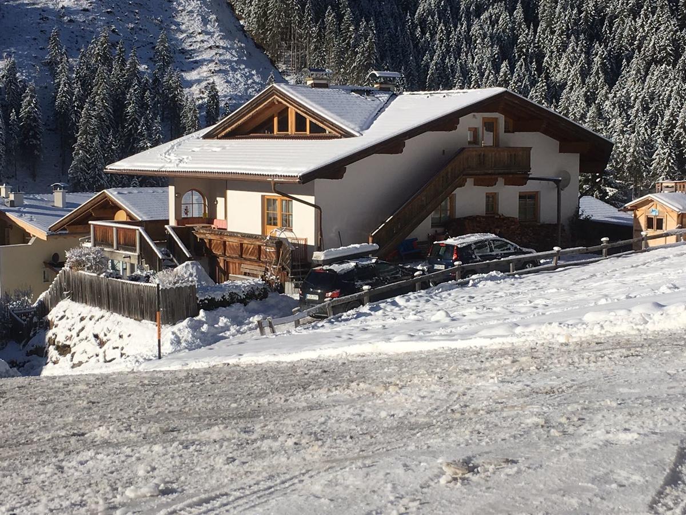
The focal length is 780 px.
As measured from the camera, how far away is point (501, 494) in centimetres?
572

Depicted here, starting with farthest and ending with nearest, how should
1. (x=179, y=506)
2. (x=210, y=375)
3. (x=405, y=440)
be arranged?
(x=210, y=375)
(x=405, y=440)
(x=179, y=506)

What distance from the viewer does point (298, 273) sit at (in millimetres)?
25422

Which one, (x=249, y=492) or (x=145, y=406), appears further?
(x=145, y=406)

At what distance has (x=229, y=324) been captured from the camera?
21.7 meters

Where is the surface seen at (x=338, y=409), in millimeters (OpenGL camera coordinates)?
(-54, -1692, -8656)

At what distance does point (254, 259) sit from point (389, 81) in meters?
13.1

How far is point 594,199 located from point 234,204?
2419cm

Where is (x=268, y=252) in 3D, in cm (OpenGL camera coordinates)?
(-247, 18, -2575)

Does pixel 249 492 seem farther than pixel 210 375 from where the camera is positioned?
No

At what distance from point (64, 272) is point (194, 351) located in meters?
9.56

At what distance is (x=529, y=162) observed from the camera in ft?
97.5

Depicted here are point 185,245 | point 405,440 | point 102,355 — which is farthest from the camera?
point 185,245

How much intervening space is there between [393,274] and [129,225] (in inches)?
452

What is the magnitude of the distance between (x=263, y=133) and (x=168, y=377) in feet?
68.1

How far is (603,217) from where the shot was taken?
131ft

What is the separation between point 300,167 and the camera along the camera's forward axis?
2480cm

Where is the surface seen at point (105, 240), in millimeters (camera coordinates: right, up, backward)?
(-9280, 681, -30344)

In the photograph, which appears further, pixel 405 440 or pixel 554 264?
pixel 554 264

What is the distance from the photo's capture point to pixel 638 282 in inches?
742

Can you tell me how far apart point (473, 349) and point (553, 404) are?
13.3 ft

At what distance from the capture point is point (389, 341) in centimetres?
1366

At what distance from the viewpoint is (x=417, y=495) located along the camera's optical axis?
19.1ft
